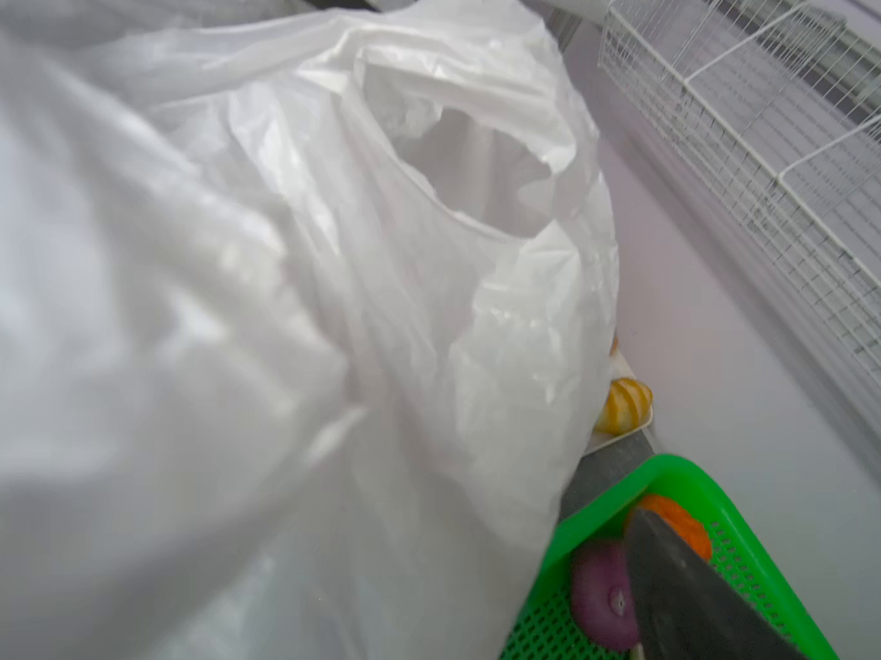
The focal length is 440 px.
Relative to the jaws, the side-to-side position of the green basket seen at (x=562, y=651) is 0.094 m to the right.
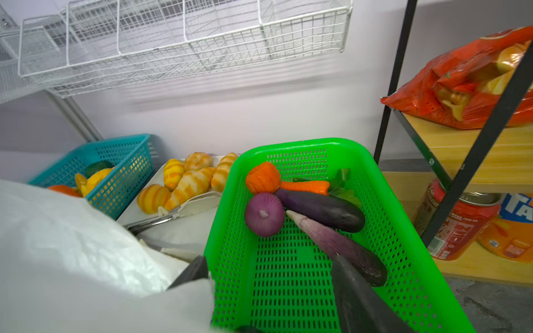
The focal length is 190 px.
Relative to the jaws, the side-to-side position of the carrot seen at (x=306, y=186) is 0.079 m to the right.
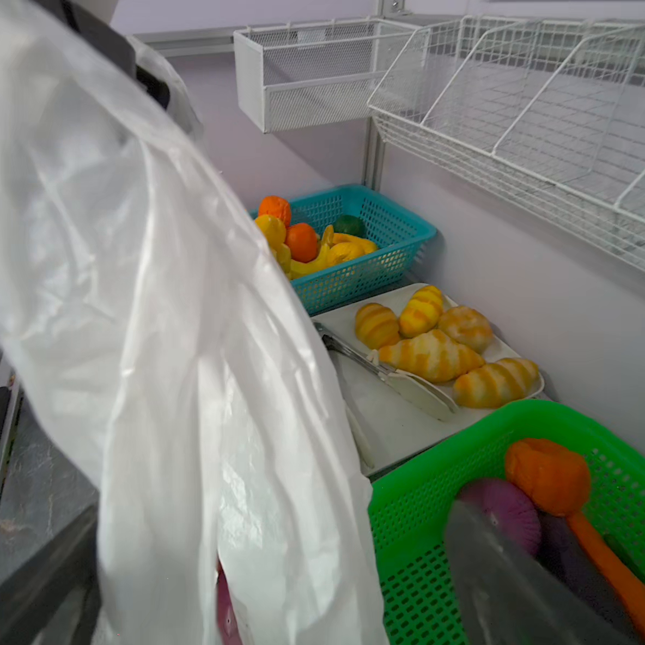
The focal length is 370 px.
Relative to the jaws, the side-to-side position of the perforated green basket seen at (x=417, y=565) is 0.143 m to the right.
